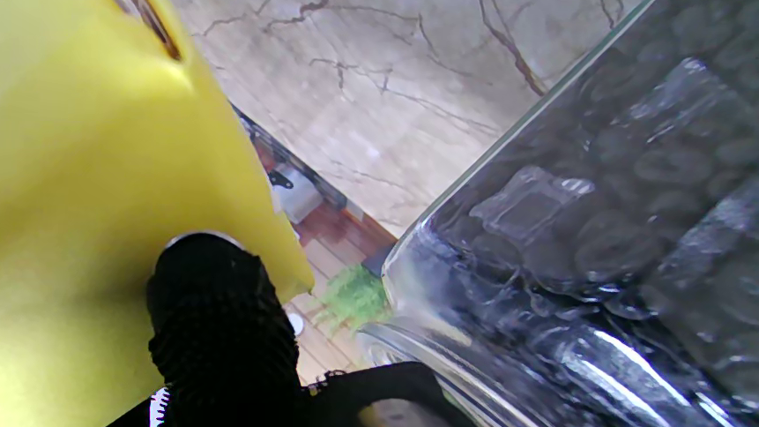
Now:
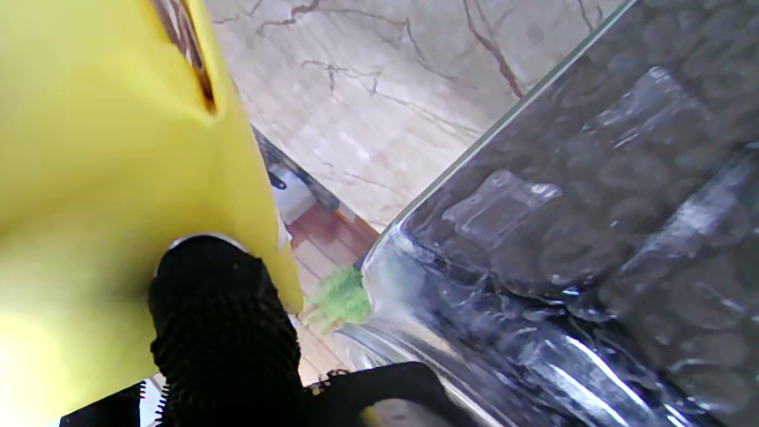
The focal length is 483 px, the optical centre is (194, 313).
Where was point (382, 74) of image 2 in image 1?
[392, 71]
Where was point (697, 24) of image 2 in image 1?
[731, 13]
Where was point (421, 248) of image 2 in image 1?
[448, 246]
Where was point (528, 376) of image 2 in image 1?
[559, 373]
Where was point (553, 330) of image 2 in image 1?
[589, 328]
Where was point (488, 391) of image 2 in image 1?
[520, 389]
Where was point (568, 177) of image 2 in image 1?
[601, 172]
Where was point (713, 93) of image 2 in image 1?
[752, 83]
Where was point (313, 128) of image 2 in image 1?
[321, 126]
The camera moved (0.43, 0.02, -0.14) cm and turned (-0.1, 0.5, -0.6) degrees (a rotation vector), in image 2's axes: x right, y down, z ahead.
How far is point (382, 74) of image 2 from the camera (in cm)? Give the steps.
Same point in image 1: (392, 71)
Lens distortion: small
Corrected for the turn = (392, 71) rotated by (0.1, -0.5, 0.6) degrees = (390, 73)
Shift in x = 390 − 382 = 8 px, too small to triangulate
Depth ≈ 28.1 cm
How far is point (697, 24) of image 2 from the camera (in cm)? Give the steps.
Same point in image 1: (731, 13)
Lens distortion: too large to triangulate
Depth ≈ 9.5 cm
